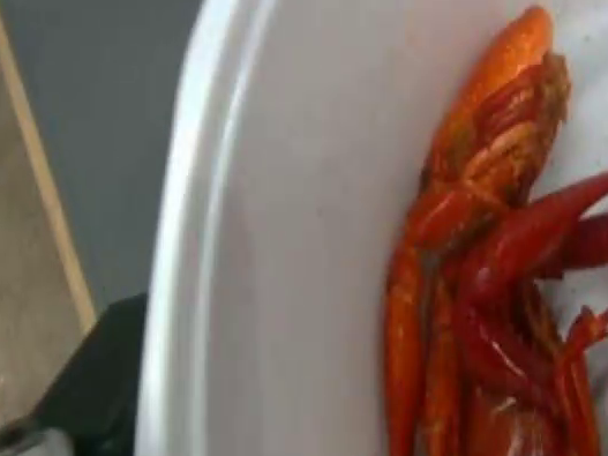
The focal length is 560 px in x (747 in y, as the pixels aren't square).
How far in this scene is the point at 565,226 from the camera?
137 millimetres

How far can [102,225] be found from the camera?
177mm

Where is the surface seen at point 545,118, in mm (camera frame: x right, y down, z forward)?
(66, -22, 146)

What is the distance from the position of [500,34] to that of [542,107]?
0.019 m

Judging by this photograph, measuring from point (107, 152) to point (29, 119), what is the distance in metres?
0.028

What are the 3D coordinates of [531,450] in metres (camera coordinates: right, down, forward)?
(0.053, 0.039, 0.125)

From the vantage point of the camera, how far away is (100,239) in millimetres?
176

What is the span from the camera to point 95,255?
17.5cm

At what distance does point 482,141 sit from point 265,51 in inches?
2.91

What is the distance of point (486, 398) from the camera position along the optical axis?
13.1 centimetres

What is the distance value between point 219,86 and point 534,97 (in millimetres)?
95

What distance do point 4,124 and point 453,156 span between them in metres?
1.117

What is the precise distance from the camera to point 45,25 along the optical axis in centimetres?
19.6

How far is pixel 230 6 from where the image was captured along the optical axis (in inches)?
3.37

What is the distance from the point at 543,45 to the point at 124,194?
5.00 inches

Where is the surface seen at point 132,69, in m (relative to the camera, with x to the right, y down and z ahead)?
(-0.054, -0.038, 0.191)

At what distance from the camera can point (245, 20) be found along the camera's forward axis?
8.7cm

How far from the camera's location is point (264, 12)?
0.090m
